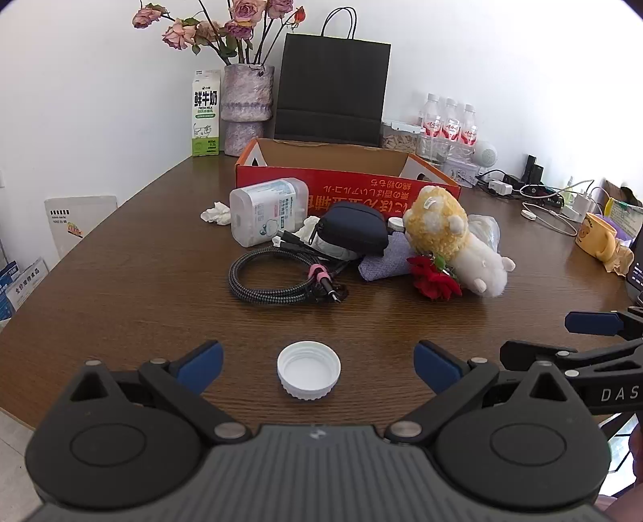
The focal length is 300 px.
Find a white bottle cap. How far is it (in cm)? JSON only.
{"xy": [309, 368], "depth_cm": 19.3}
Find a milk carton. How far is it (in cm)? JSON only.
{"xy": [206, 86], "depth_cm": 61.1}
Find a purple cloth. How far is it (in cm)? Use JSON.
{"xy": [373, 267], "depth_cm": 29.3}
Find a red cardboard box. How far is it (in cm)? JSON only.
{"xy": [378, 178], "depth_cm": 38.9}
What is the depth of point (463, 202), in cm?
58.5
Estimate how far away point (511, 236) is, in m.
0.467
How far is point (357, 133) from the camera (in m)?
0.675
